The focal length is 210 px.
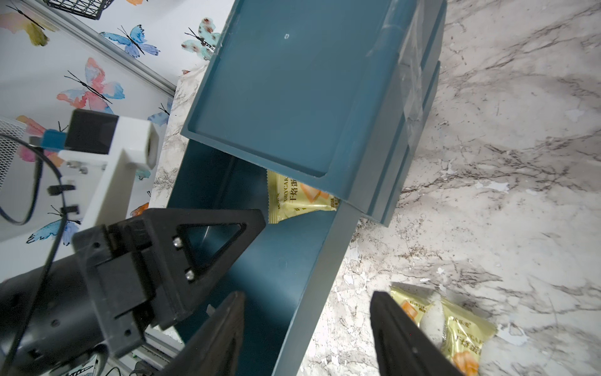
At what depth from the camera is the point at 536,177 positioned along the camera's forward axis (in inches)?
9.67

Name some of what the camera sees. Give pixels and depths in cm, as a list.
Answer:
- counter (520, 163): 25.5 cm

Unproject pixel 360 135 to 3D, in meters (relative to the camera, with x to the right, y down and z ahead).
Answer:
(0.034, -0.028, 0.122)

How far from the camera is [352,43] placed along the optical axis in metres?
0.14

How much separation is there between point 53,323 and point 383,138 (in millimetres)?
217

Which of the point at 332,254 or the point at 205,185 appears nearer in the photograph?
the point at 332,254

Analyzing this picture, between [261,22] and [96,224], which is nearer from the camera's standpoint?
[96,224]

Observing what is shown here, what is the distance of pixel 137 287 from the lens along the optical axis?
0.12 meters

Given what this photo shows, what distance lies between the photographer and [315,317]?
0.550ft

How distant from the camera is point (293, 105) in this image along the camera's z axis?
0.15 meters

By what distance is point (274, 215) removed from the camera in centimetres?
19.9

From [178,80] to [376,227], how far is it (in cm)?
80.2

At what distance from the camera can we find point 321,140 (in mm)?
134

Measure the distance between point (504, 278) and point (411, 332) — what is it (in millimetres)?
262

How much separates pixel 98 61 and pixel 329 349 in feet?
2.92

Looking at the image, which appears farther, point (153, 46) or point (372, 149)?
point (153, 46)

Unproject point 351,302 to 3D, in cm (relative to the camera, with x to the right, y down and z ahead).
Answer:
(7.2, 15.9, 31.0)

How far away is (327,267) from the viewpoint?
5.94 inches
